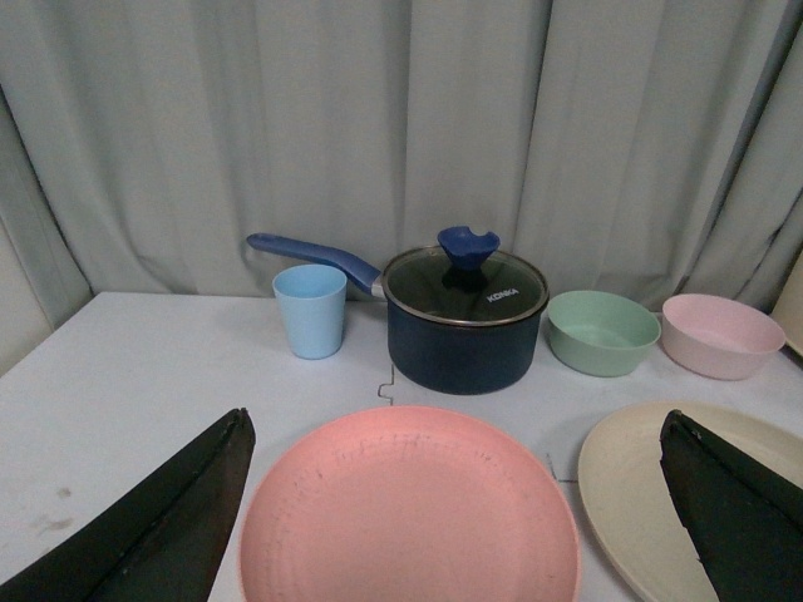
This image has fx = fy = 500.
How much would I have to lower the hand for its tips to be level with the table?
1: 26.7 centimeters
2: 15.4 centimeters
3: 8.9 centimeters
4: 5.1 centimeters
1
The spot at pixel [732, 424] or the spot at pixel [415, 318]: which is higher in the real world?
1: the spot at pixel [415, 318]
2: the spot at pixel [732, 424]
1
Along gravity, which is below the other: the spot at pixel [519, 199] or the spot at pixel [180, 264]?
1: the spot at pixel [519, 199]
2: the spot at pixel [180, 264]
2
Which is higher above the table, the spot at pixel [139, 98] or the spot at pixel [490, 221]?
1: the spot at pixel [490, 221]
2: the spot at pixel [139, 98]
2
